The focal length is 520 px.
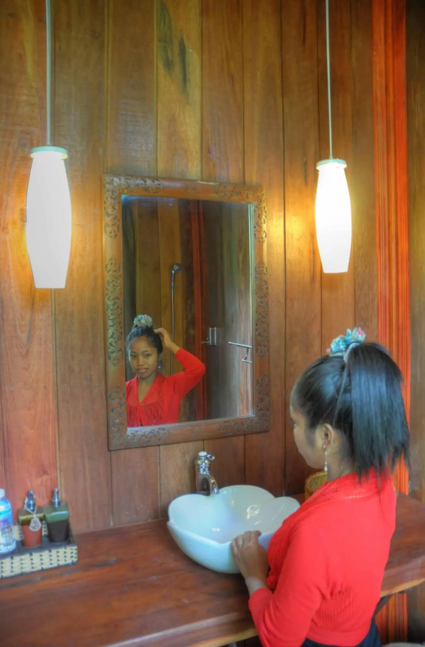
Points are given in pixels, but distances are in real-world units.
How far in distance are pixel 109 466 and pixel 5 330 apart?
1.57 feet

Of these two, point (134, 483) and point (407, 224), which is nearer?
point (134, 483)

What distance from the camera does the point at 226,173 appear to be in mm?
1586

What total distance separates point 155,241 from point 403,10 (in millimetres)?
1176

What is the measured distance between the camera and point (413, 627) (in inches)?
72.6

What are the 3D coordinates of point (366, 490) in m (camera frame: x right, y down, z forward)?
(0.30, 0.32, 1.01)

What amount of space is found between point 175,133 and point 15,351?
0.76m

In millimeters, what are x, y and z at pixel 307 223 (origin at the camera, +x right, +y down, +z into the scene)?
(307, -323, 1694)

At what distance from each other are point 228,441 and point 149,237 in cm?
67

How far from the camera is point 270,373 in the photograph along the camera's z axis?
1.67 m

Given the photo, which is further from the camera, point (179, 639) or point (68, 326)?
point (68, 326)

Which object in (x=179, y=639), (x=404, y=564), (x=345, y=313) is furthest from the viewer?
(x=345, y=313)

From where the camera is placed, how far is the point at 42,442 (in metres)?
1.41

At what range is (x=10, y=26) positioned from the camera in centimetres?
133

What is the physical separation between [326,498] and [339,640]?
0.30m

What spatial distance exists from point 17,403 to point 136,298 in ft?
1.39

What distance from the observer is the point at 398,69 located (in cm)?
175

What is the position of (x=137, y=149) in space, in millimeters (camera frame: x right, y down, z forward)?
(-213, -493, 1482)

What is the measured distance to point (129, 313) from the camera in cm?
147

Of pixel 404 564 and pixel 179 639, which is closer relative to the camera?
pixel 179 639

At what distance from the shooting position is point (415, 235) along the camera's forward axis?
1808 mm

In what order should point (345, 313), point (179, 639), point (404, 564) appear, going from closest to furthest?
1. point (179, 639)
2. point (404, 564)
3. point (345, 313)

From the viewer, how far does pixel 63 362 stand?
1424 mm
